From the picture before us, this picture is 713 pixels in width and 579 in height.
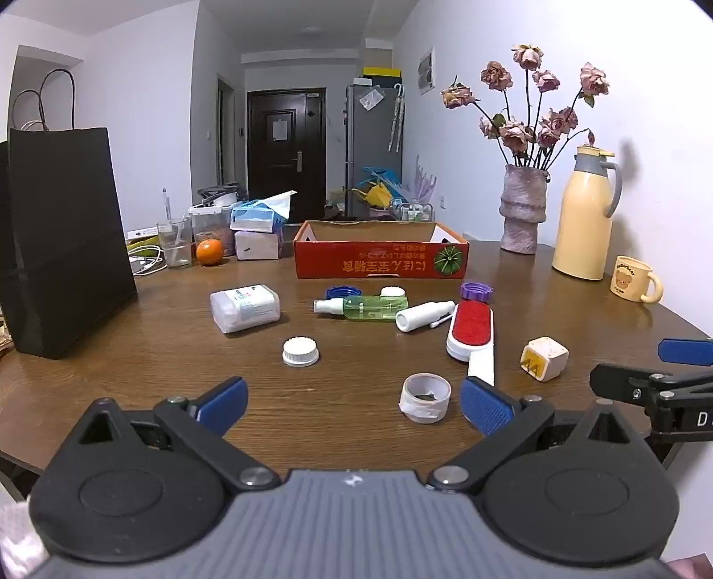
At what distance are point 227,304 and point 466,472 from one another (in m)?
0.39

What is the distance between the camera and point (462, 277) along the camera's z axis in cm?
62.5

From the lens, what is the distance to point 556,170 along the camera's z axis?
942 mm

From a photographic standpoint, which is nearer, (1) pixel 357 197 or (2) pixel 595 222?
(2) pixel 595 222

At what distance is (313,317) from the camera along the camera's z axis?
46.7cm

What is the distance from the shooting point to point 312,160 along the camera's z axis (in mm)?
4639

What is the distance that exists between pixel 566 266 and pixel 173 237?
90.2 cm

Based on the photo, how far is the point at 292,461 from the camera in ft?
0.77

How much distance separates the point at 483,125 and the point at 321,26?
363.0cm

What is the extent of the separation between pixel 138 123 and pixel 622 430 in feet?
11.09

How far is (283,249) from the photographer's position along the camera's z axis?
80.7 cm

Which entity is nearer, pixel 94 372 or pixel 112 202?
pixel 94 372

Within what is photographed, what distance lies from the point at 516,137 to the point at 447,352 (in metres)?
0.53

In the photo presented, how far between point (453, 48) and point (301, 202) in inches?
140.50

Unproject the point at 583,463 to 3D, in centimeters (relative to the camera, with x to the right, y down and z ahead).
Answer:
(5.0, 3.6, 5.3)

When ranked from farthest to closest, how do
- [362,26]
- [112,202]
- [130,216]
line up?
1. [362,26]
2. [130,216]
3. [112,202]

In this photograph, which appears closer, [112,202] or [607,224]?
[112,202]

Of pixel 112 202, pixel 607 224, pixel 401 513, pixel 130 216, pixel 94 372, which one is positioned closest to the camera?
pixel 401 513

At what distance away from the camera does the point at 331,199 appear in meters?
4.82

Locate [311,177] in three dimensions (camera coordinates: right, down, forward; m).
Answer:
(-0.661, -1.790, 4.741)

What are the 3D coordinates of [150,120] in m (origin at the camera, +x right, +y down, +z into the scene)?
(-1.830, -1.582, 2.250)

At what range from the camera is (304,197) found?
190.20 inches

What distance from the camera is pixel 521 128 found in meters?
0.60
